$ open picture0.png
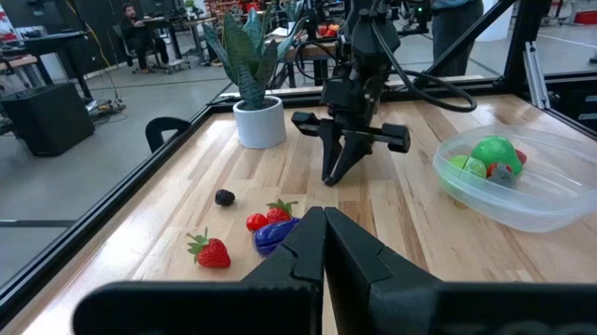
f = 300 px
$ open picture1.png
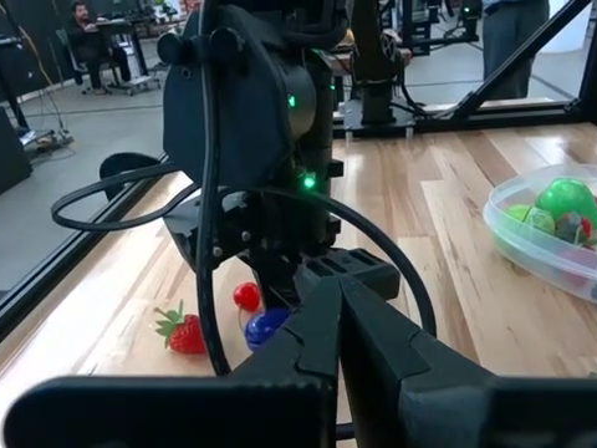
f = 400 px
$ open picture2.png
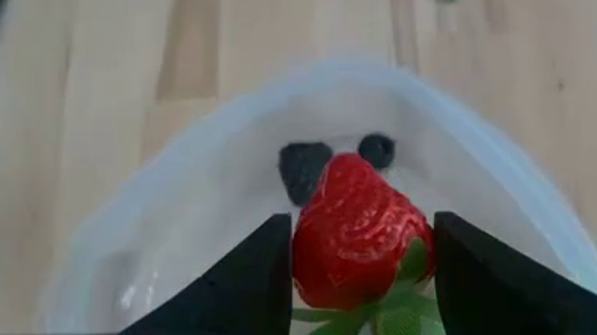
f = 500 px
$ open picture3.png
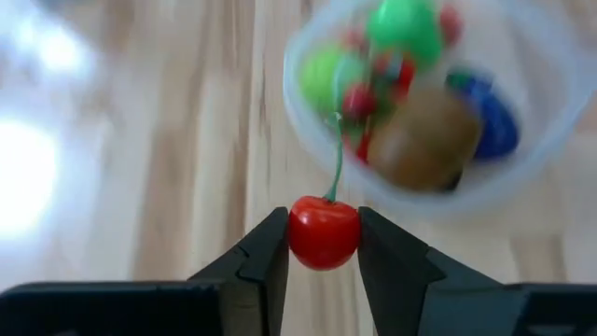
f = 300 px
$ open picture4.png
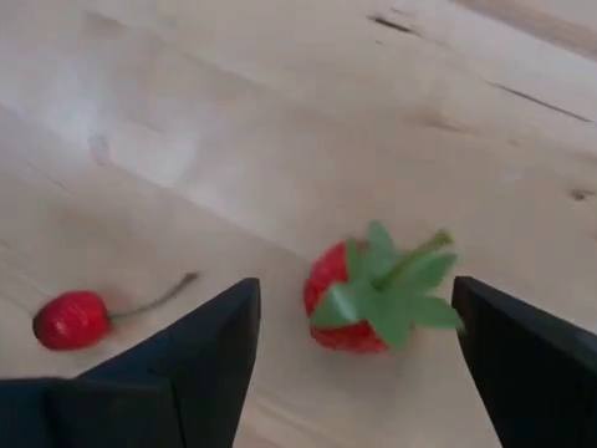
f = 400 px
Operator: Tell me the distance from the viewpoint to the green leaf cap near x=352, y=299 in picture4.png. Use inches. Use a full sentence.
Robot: The depth of the green leaf cap near x=352, y=299 in picture4.png is 3.7in.
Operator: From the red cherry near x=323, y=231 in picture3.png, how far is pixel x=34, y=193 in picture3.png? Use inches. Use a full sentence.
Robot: The Euclidean distance from the red cherry near x=323, y=231 in picture3.png to pixel x=34, y=193 in picture3.png measures 10.1in.
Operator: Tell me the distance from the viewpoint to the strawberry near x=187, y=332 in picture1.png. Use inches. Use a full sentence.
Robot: The strawberry near x=187, y=332 in picture1.png appears at a camera distance of 12.5in.
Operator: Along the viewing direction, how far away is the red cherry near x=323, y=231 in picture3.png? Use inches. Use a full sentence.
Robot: Judging by eye, the red cherry near x=323, y=231 in picture3.png is 3.7in from the camera.
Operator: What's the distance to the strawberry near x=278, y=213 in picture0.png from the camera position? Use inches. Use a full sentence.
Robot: The estimated depth of the strawberry near x=278, y=213 in picture0.png from the camera is 14.5in.
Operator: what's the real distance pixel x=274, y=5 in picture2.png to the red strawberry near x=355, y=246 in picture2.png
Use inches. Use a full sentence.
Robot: Measured in 3D, the distance from pixel x=274, y=5 in picture2.png to the red strawberry near x=355, y=246 in picture2.png is 6.8in.
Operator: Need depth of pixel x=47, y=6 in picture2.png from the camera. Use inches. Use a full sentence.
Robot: The range from the camera to pixel x=47, y=6 in picture2.png is 10.7in.
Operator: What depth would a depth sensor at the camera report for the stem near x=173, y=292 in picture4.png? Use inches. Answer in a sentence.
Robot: The camera's distance to the stem near x=173, y=292 in picture4.png comes out to 5.7in.
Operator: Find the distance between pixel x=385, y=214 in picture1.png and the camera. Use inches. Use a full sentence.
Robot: Looking through the camera, pixel x=385, y=214 in picture1.png is about 18.8in away.
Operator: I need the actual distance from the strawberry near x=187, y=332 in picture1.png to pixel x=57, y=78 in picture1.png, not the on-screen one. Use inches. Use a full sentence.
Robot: The straight-line distance between the strawberry near x=187, y=332 in picture1.png and pixel x=57, y=78 in picture1.png is 197.9in.
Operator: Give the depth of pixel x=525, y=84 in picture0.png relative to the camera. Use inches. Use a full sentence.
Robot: The camera sees pixel x=525, y=84 in picture0.png at a depth of 26.3in.
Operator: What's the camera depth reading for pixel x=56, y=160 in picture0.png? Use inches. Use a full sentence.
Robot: The range from the camera to pixel x=56, y=160 in picture0.png is 112.3in.
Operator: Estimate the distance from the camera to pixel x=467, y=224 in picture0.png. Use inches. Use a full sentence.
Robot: Pixel x=467, y=224 in picture0.png has a depth from the camera of 13.2in.
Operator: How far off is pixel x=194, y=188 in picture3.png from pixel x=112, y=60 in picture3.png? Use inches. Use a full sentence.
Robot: The distance of pixel x=112, y=60 in picture3.png from pixel x=194, y=188 in picture3.png is about 5.8in.
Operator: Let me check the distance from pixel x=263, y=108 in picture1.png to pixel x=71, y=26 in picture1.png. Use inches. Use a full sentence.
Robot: The straight-line distance between pixel x=263, y=108 in picture1.png and pixel x=71, y=26 in picture1.png is 206.6in.
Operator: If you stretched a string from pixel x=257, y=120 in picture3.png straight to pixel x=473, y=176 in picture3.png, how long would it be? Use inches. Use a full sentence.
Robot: From pixel x=257, y=120 in picture3.png to pixel x=473, y=176 in picture3.png it is 6.0in.
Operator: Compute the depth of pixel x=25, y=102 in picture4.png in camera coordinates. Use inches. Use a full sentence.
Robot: The distance between the lens and pixel x=25, y=102 in picture4.png is 6.0in.
